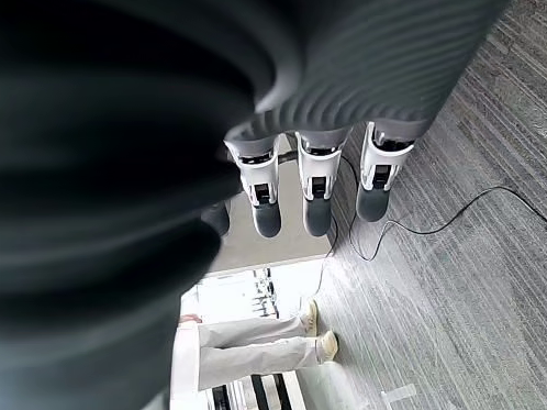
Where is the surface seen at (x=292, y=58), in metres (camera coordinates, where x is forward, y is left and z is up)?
(0.066, -0.004, 0.027)

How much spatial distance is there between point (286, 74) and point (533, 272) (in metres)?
0.933

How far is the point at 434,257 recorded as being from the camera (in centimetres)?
105.3

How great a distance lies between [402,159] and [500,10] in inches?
2.97

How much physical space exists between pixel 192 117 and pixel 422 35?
1.97 inches

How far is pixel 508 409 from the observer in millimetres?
830

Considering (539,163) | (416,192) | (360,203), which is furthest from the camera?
(416,192)

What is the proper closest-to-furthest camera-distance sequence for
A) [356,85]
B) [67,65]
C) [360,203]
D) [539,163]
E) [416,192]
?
[67,65] < [356,85] < [360,203] < [539,163] < [416,192]

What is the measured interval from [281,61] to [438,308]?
45.51 inches

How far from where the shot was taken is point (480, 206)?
0.890m

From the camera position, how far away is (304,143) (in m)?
0.131

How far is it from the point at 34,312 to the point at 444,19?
90 mm

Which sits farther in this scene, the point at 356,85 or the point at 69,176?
the point at 356,85

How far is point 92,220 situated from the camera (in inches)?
2.02

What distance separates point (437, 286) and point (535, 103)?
21.84 inches

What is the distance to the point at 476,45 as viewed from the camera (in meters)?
0.083

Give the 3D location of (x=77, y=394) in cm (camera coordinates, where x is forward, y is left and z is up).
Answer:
(6.0, 3.5, -3.3)

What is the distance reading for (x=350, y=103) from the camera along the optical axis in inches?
3.31

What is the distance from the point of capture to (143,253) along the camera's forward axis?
60 millimetres

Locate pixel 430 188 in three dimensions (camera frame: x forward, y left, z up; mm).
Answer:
(1028, -467, 48)

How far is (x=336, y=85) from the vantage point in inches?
3.01

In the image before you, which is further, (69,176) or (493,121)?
(493,121)

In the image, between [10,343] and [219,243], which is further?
[219,243]
